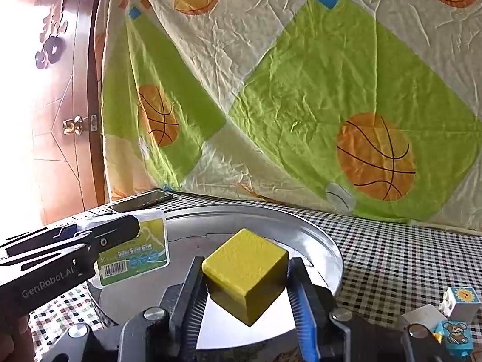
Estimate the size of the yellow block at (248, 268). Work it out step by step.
True span ~ 3.5 cm
Edge pixels: (219, 306), (271, 241)
Span in the image = sqrt((271 - 219)**2 + (306 - 241)**2) = 83 px
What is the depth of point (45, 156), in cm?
93.2
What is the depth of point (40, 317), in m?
0.205
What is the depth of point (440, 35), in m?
0.303
